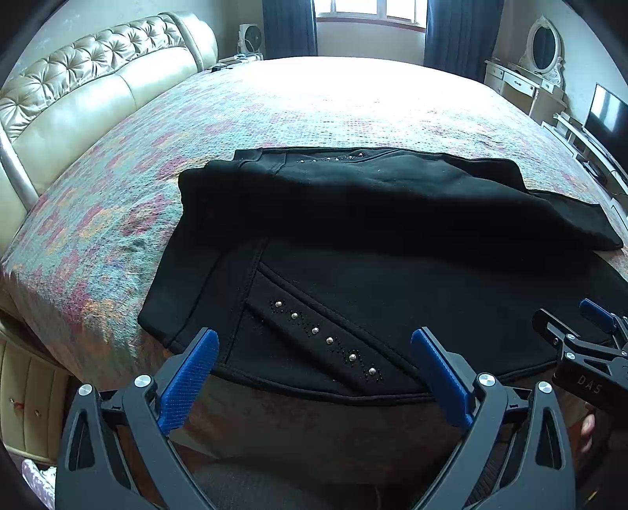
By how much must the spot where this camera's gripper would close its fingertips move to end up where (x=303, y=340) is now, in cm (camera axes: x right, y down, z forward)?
(-0.5, 0.8, -0.6)

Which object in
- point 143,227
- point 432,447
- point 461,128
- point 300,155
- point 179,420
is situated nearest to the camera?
point 179,420

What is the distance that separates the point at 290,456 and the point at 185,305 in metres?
0.11

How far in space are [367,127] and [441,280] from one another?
10.63 inches

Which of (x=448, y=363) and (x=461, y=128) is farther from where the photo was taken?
(x=461, y=128)

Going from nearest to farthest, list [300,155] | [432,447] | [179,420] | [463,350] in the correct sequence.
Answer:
[179,420] → [432,447] → [463,350] → [300,155]

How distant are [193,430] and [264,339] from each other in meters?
0.08

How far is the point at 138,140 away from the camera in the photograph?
38.4 cm

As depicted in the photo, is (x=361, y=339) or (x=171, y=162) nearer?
(x=361, y=339)

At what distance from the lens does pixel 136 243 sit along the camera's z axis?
0.599 feet

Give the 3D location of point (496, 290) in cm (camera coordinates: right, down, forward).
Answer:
(13.7, 2.2, 14.2)

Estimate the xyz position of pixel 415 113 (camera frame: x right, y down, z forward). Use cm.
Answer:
(19.6, -28.5, 37.0)

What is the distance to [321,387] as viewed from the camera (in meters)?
0.11

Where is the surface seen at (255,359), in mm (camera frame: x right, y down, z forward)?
(-32, 54, 122)

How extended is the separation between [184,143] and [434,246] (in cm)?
37.6

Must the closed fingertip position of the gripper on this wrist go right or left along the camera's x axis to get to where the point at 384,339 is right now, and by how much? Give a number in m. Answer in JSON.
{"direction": "right", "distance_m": 0.039}

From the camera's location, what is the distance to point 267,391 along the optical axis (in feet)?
0.37

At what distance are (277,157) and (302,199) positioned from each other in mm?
110

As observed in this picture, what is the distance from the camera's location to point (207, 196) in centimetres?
18.2

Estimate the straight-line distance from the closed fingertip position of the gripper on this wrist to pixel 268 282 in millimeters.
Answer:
39

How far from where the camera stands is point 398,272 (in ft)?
0.50

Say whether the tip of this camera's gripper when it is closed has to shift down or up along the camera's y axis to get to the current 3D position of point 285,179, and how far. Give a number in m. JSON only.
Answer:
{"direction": "up", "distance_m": 0.094}

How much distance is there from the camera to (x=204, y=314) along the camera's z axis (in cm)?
13.8

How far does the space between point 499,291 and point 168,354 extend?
237 mm

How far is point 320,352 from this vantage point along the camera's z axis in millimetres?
121

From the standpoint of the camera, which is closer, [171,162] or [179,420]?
[179,420]

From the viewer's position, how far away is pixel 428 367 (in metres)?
0.09
